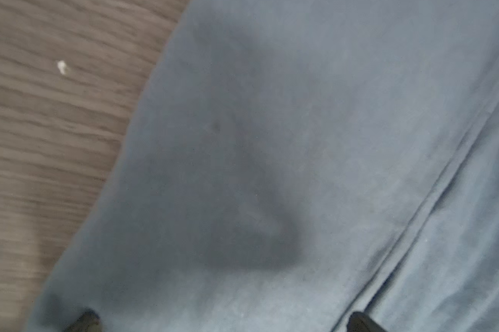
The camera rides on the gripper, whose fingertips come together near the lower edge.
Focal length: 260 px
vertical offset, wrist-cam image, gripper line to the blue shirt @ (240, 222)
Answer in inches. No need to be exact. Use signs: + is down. -1
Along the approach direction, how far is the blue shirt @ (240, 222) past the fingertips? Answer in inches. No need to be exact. 1
